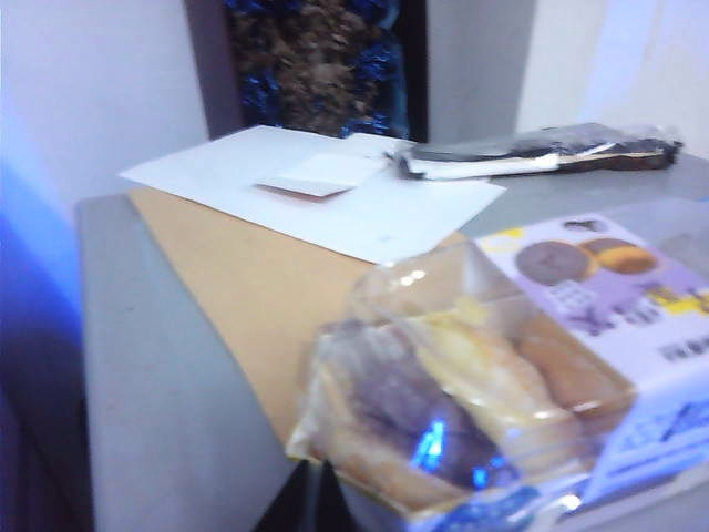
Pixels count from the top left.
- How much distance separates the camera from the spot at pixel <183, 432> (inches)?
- About 6.5 in.
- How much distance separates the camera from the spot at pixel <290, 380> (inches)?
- About 7.2 in.
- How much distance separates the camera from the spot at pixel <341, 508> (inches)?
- About 3.1 in.
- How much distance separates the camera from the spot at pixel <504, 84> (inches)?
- About 22.6 in.
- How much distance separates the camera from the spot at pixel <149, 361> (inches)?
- About 7.5 in.
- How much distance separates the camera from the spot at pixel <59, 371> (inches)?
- About 26.0 in.
